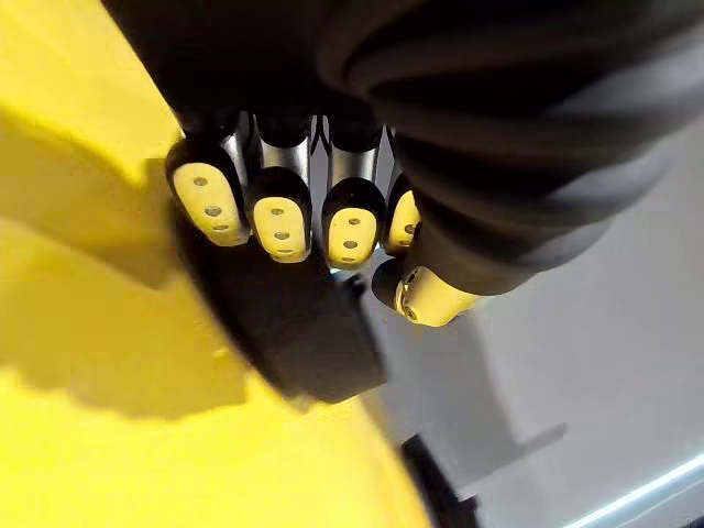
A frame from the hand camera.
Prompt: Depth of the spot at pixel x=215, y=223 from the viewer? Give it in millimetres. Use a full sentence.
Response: The distance from the camera to the spot at pixel x=215, y=223 is 109 millimetres.

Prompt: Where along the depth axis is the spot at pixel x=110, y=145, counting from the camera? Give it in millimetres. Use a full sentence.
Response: From the viewpoint of this photo, the spot at pixel x=110, y=145 is 129 millimetres away.

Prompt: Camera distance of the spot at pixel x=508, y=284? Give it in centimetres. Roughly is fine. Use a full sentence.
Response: The spot at pixel x=508, y=284 appears at a camera distance of 8 centimetres.

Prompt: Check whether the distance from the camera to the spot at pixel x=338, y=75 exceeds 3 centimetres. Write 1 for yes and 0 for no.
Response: 1

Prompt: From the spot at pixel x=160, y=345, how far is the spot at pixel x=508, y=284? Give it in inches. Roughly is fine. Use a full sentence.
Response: A string stretched from the spot at pixel x=160, y=345 to the spot at pixel x=508, y=284 would measure 4 inches.

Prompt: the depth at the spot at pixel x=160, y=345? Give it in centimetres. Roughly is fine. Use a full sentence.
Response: The spot at pixel x=160, y=345 is at a depth of 10 centimetres.

